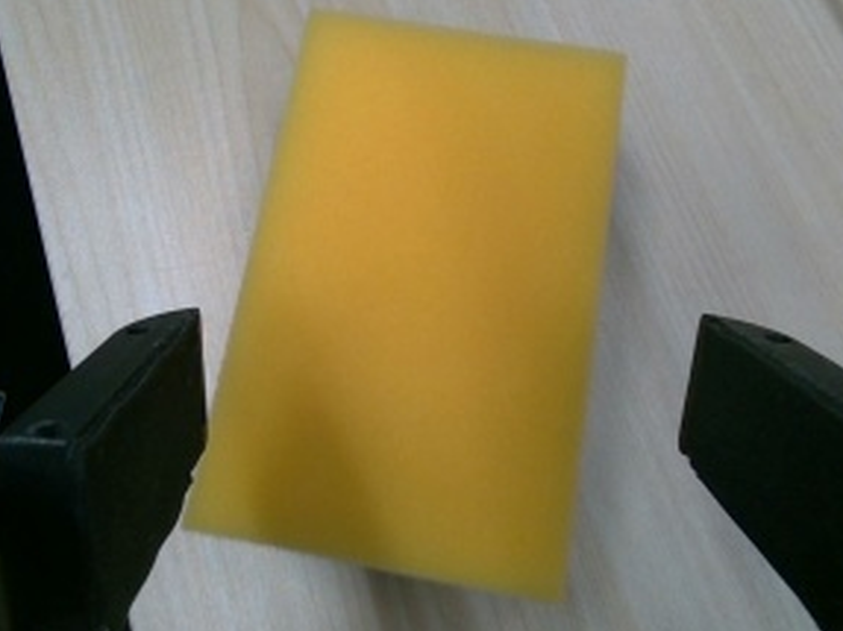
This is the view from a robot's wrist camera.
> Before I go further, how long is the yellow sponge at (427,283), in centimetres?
10.8
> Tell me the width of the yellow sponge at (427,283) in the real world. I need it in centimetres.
6.7
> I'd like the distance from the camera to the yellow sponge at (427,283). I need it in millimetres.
124
